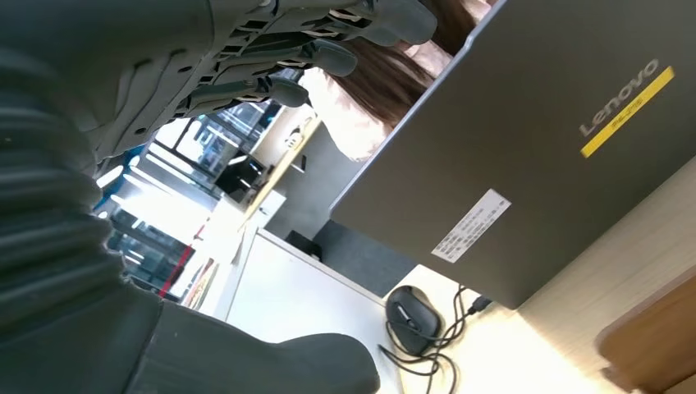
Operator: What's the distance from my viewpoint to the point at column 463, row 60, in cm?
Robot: Roughly 19.2 cm.
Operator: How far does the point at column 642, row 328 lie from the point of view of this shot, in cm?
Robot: About 15.2 cm.
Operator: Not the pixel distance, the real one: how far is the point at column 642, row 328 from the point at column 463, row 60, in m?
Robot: Somewhere around 0.153 m.
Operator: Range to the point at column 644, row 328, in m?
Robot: The camera is 0.152 m from the point at column 644, row 328.
